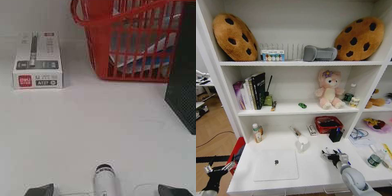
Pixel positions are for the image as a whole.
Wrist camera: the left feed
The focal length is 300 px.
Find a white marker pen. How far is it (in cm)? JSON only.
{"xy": [107, 194], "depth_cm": 20.9}
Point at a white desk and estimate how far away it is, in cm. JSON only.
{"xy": [4, 145], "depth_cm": 26.7}
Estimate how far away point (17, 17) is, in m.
0.480
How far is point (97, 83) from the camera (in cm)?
37.4
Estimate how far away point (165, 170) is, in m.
0.250
